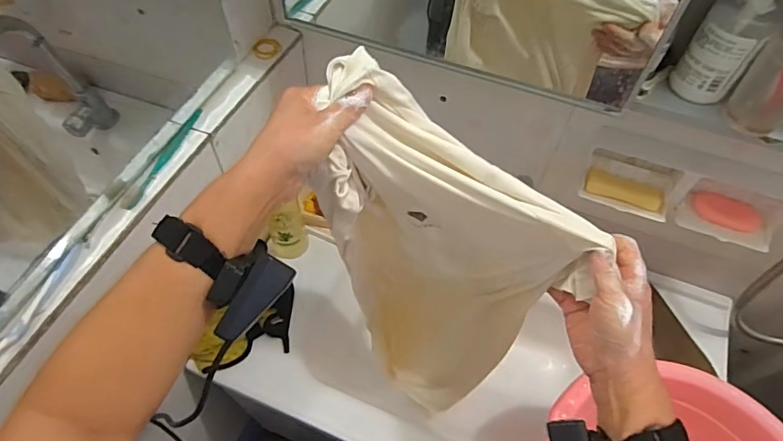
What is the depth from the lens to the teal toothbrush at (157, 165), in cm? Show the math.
Edges: (198, 109), (123, 208)
Physical size across the view ≈ 16.1 cm
Size in the image = √((198 - 123)² + (208 - 109)²) = 124 px
Focal length ≈ 480 px
Depth = focal length · physical size / size in the image = 480 · 16.1 / 124 = 62.3 cm
